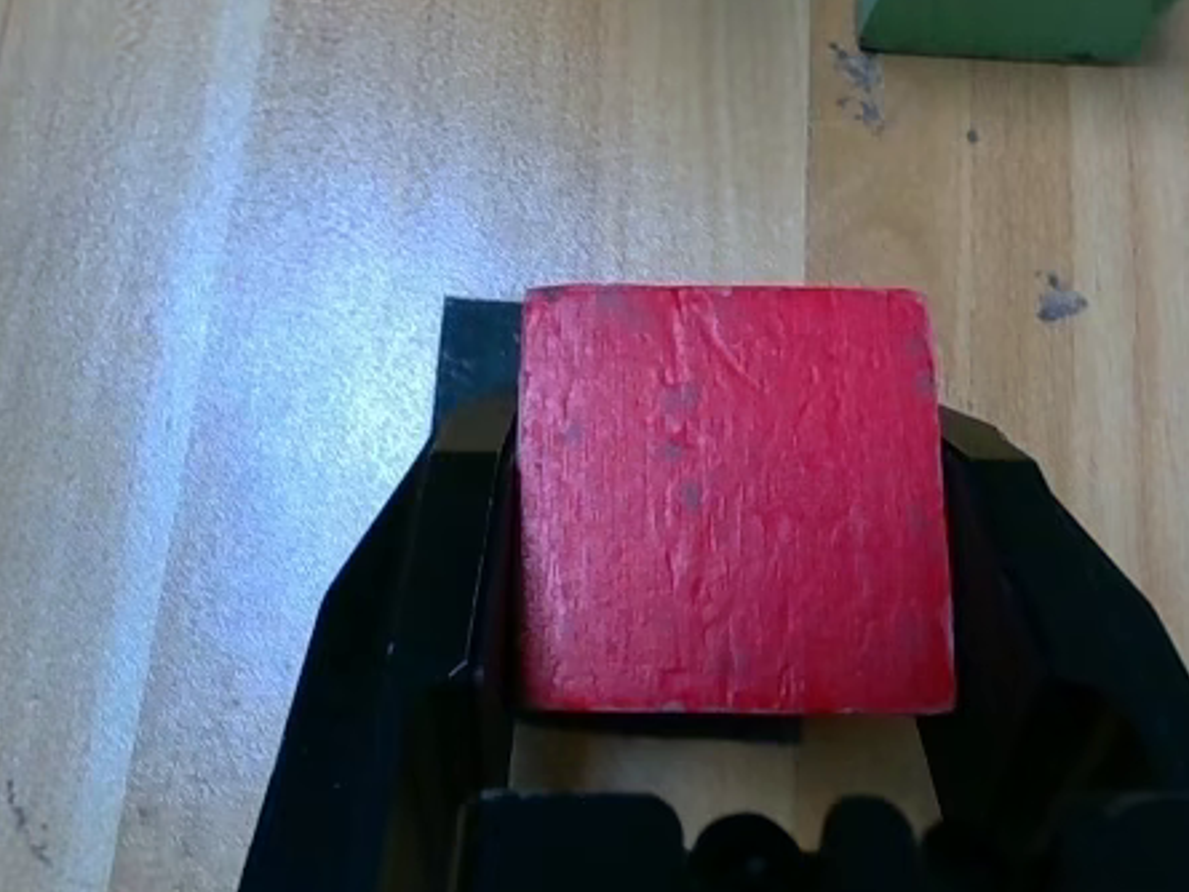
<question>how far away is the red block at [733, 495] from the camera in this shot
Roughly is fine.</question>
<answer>about 0.10 m</answer>
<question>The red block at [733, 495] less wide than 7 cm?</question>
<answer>yes</answer>
